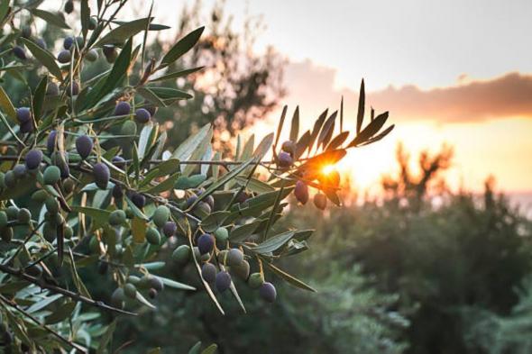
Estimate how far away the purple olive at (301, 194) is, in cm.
59.7
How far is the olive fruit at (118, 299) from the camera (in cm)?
78.1
